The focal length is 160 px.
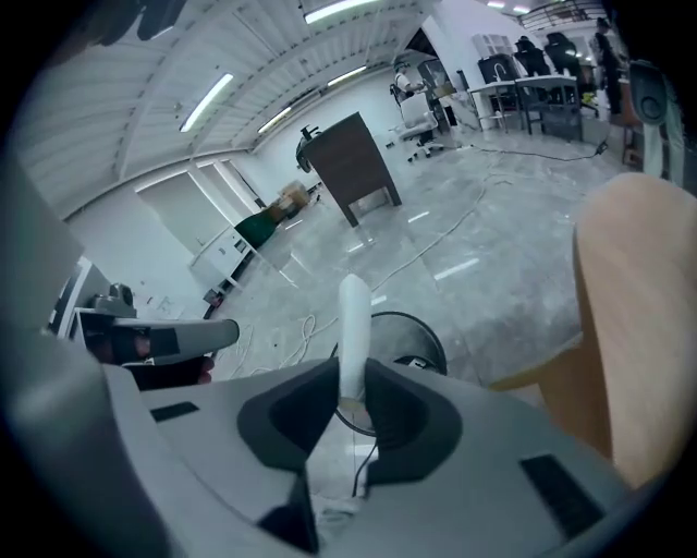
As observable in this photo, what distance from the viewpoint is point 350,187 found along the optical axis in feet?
3.693

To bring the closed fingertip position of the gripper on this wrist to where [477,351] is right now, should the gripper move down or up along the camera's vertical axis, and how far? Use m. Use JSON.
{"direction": "down", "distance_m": 0.153}

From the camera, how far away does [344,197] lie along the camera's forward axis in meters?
1.176

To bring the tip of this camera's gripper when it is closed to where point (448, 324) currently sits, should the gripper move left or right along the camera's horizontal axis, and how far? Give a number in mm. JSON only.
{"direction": "right", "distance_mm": 324}

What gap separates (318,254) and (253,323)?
0.773m

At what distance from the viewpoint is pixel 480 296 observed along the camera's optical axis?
0.489 meters

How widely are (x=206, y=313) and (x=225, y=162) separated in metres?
4.339

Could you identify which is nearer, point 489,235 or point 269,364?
point 489,235

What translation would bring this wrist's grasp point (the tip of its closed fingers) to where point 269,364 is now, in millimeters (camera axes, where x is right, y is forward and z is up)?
(-442, 675, -398)

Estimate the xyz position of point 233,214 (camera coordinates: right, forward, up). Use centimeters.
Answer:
(-304.6, 352.0, 171.0)

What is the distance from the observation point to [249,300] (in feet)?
5.019

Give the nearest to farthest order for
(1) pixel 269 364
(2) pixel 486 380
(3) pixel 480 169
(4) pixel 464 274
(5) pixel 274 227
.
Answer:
1. (2) pixel 486 380
2. (4) pixel 464 274
3. (1) pixel 269 364
4. (3) pixel 480 169
5. (5) pixel 274 227

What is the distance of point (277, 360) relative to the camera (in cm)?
77.6

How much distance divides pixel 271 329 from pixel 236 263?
2.212m

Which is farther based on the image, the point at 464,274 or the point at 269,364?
the point at 269,364

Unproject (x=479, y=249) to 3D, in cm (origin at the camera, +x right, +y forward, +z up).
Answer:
(54.8, 60.6, 13.8)

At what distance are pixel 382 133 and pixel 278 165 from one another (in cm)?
355.1

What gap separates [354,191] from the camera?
114.4cm

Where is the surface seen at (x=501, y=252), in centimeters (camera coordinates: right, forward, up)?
(60.8, 53.7, 11.8)

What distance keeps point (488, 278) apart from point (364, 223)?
3.302 feet

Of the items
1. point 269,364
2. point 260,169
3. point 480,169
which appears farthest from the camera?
point 260,169

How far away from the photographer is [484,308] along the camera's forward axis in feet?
1.503

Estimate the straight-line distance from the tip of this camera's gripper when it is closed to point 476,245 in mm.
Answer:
788

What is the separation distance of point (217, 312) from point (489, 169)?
3.528m

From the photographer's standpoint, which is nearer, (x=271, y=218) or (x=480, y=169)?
(x=480, y=169)

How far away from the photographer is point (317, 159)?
38.31 inches

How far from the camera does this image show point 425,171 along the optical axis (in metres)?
1.493
